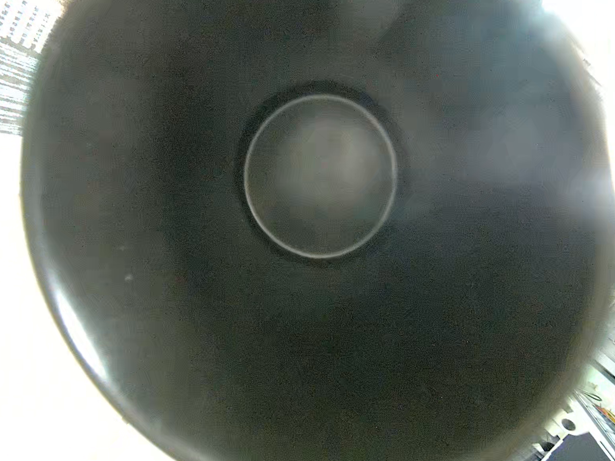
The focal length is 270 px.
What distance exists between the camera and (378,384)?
7.7cm

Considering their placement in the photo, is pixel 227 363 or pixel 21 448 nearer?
pixel 227 363

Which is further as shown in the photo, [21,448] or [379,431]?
[21,448]

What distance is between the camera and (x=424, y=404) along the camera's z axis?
0.071 m

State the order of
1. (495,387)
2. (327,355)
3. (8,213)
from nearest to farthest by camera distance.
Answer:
(495,387)
(327,355)
(8,213)

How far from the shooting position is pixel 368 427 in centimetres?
6.8

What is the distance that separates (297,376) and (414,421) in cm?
3.2

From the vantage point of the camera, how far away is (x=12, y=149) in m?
0.425

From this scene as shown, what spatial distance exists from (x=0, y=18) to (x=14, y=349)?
406 mm

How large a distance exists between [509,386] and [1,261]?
58.0cm

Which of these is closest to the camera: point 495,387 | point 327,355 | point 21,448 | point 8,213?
point 495,387

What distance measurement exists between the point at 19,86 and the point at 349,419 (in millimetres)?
616

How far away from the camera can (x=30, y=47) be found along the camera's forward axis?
36.0 cm

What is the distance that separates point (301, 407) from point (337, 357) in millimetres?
20

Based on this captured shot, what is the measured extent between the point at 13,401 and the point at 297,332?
393mm

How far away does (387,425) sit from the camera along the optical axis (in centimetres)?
6.8

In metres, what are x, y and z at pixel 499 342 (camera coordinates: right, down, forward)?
(0.048, 0.026, 0.073)

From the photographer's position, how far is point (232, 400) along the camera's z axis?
69mm

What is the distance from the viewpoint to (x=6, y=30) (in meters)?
0.325

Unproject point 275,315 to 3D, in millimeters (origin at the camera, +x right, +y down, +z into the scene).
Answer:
(-12, 29, 98)

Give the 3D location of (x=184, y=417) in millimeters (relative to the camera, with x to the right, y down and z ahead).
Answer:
(-29, 41, 61)

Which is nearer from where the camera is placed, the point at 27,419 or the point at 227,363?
the point at 227,363

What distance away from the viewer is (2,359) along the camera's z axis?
11.43 inches
